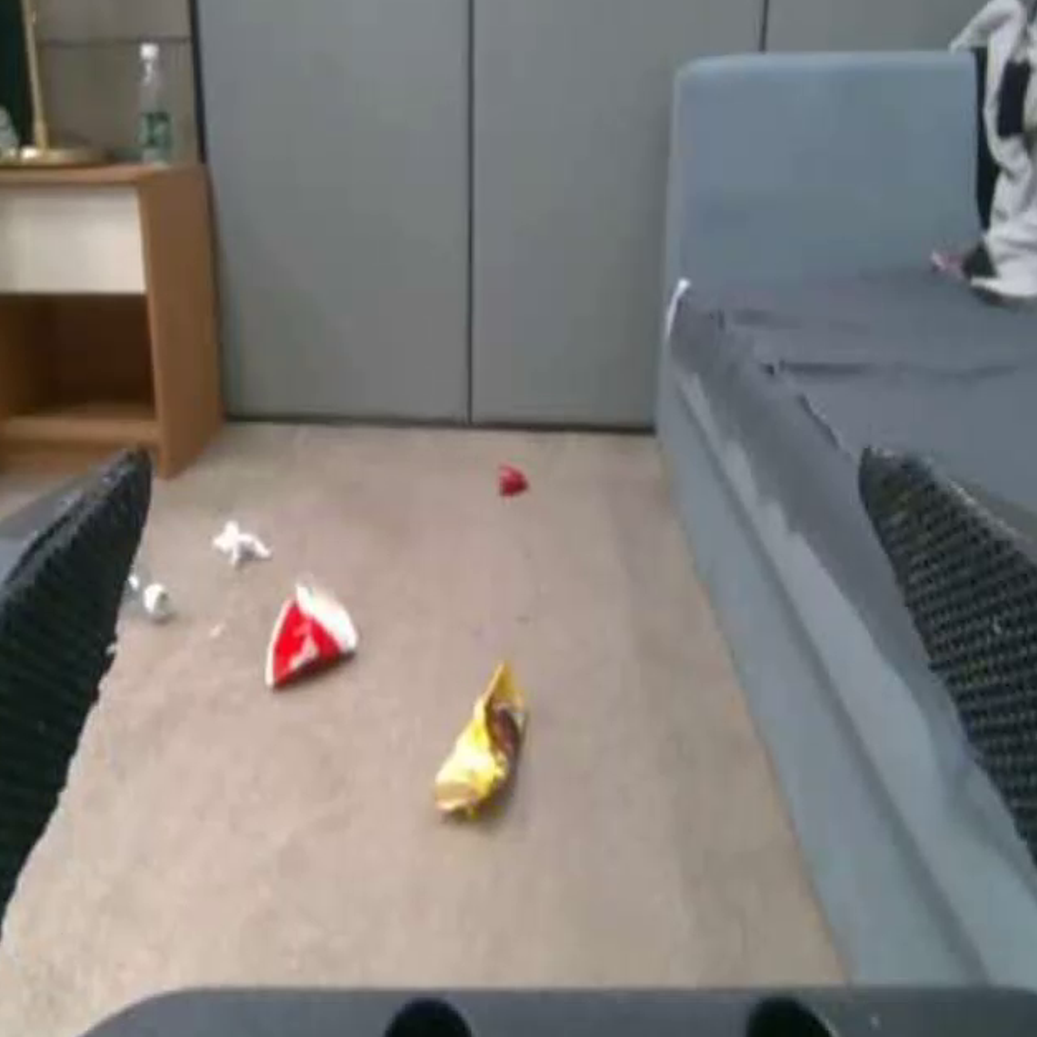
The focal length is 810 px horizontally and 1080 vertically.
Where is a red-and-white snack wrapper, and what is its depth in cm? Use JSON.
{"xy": [308, 635], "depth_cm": 99.1}
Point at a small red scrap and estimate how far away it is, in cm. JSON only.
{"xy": [510, 482], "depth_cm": 140.4}
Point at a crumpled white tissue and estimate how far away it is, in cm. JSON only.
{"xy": [240, 543], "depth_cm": 123.4}
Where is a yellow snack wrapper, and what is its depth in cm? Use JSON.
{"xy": [482, 743], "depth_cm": 82.4}
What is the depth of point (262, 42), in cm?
155.8
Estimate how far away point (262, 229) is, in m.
1.64
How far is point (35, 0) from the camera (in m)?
1.58
